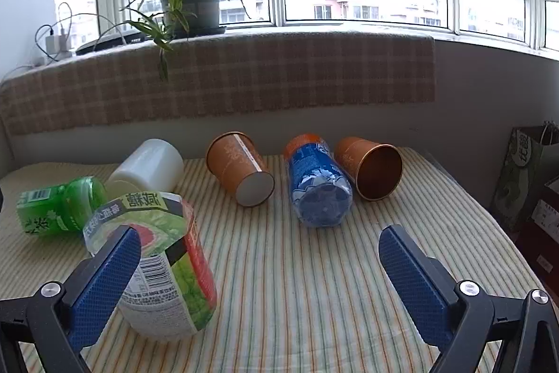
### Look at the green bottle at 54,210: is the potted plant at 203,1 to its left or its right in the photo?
right

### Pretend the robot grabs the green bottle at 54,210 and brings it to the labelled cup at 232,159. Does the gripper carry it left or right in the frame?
right

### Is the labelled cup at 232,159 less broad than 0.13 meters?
yes

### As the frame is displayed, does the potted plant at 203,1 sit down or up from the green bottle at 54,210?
up

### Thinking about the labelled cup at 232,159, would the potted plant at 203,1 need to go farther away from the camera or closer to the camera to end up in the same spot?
closer

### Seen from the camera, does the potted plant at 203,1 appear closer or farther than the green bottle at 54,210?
farther

